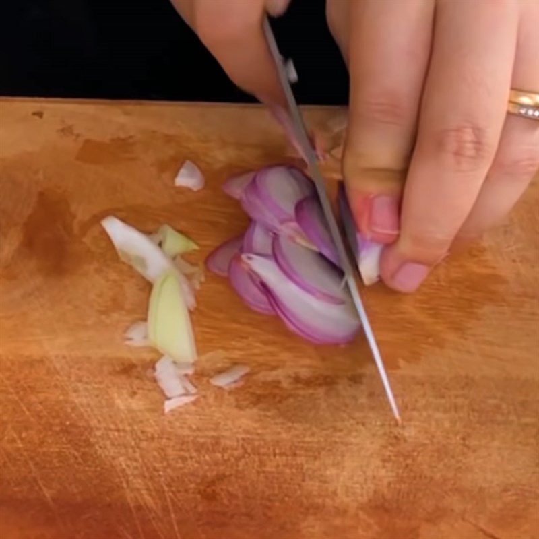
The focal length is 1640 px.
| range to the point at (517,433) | 49.2 cm |
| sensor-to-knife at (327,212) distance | 49.4 cm |
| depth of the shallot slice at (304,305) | 50.5 cm |
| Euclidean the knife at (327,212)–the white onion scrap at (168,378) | 7.0 cm |
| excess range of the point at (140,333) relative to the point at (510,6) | 8.9 cm |
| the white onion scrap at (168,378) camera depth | 49.9 cm |
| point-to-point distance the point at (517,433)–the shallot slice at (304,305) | 7.5 cm |
